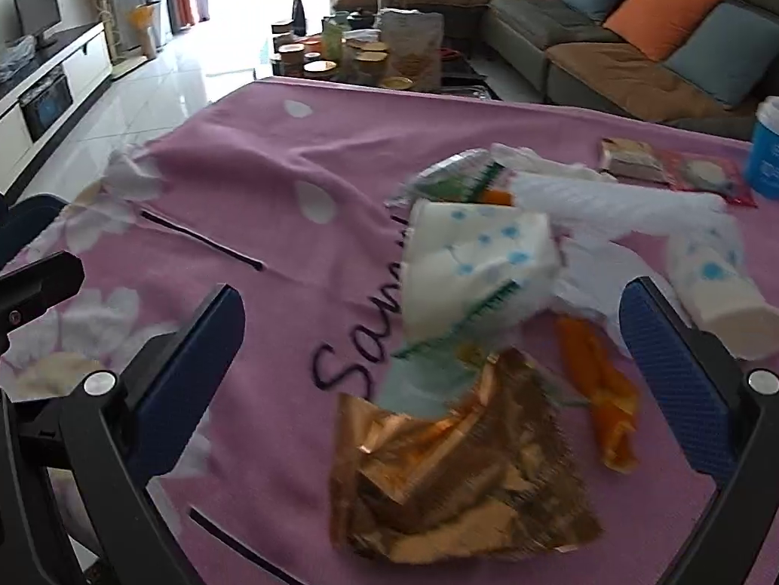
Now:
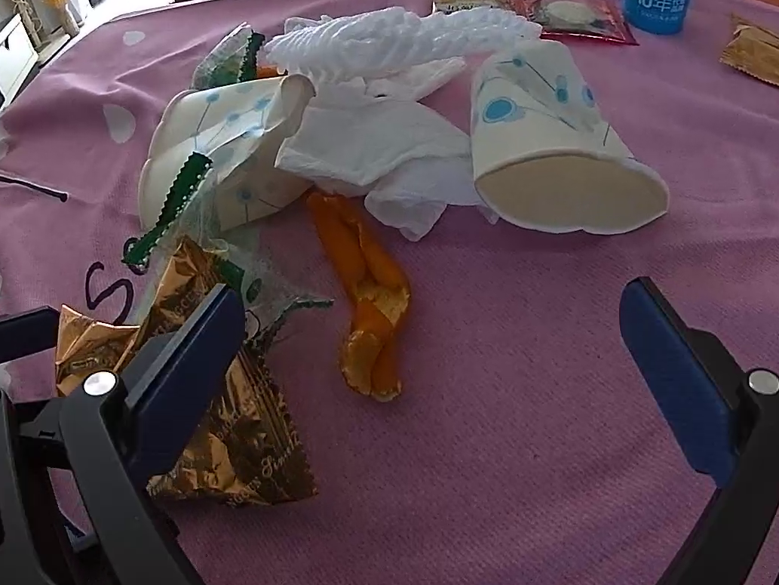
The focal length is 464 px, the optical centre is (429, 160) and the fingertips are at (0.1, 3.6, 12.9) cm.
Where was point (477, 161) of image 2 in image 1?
[703, 308]
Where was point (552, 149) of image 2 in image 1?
[752, 305]
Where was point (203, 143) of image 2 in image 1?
[463, 257]
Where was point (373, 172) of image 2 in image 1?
[615, 307]
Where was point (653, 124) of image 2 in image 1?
[773, 280]
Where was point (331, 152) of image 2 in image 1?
[595, 291]
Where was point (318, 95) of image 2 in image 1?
[573, 237]
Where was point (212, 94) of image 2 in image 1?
[455, 210]
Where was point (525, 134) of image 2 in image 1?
[733, 292]
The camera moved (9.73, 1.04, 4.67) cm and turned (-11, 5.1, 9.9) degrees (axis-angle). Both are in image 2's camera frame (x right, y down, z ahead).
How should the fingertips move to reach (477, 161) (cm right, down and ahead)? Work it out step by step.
In image 1: (703, 308)
Lens distortion: too large to triangulate
Estimated depth: about 14.5 cm
Right of the camera = (x - centre x) * depth / focal length = (477 - 429) * 14.5 / 464 = 1.5 cm
Down from the camera = (y - centre y) * depth / focal length = (161 - 160) * 14.5 / 464 = 0.0 cm
Offset = (right, down, depth) - fingertips = (1.5, 0.0, 14.5) - (0.1, 3.6, 12.9) = (1.4, -3.6, 1.6) cm
Would the fingertips close on that exact spot? no
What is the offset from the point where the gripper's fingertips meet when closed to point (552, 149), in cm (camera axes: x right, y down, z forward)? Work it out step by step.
In image 1: (752, 305)
Lens distortion: too large to triangulate
Estimated depth: about 13.9 cm
Right of the camera = (x - centre x) * depth / focal length = (552 - 429) * 13.9 / 464 = 3.7 cm
Down from the camera = (y - centre y) * depth / focal length = (149 - 160) * 13.9 / 464 = -0.3 cm
Offset = (right, down, depth) - fingertips = (3.7, -0.3, 13.9) - (0.1, 3.6, 12.9) = (3.6, -3.9, 1.0) cm
Would the fingertips close on that exact spot? no
